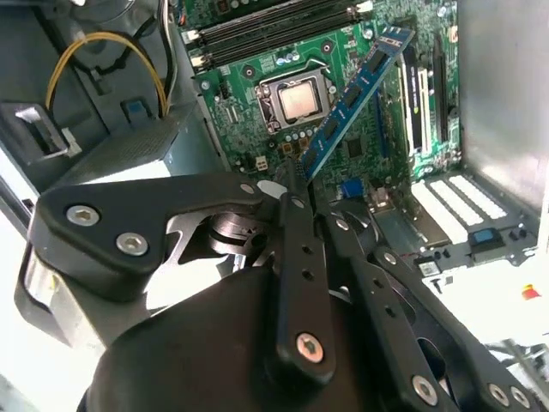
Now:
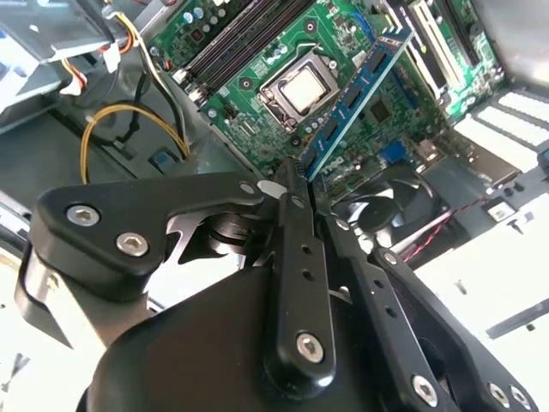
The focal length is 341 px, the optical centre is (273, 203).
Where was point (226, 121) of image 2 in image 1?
[216, 98]
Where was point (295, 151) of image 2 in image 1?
[268, 152]
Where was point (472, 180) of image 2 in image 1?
[411, 236]
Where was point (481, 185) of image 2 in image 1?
[417, 242]
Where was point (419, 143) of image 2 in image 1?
[376, 188]
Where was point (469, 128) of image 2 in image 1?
[420, 192]
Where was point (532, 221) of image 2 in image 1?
[450, 285]
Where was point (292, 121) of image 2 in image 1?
[277, 124]
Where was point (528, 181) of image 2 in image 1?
[455, 252]
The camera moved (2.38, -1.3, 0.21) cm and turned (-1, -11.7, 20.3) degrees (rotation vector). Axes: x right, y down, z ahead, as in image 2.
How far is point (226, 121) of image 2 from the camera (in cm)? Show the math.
Same point in image 1: (216, 98)
Lens distortion: small
With the camera's turn undone = (216, 98) rotated by (1, 11.7, -20.3) degrees = (251, 108)
Shift in x = 251 − 226 = 25 px
Pixels from centre = 251 − 273 = -22 px
Depth = (focal length × move right − pixels from centre × move ahead) ÷ shift = (341 × 2.38 − (-22) × 0.21) ÷ 25 = (811.58 − (-4.62)) ÷ 25 = 816.2 ÷ 25 = 32.6 cm
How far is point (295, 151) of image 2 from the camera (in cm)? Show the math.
Same point in image 1: (268, 152)
Lens distortion: small
With the camera's turn undone = (268, 152) rotated by (1, 11.7, -20.3) degrees = (318, 138)
Shift in x = 318 − 295 = 23 px
Pixels from centre = 318 − 273 = 45 px
Depth = (focal length × move right − pixels from centre × move ahead) ÷ shift = (341 × 2.38 − 45 × 0.21) ÷ 23 = (811.58 − 9.45) ÷ 23 = 802.13 ÷ 23 = 34.9 cm
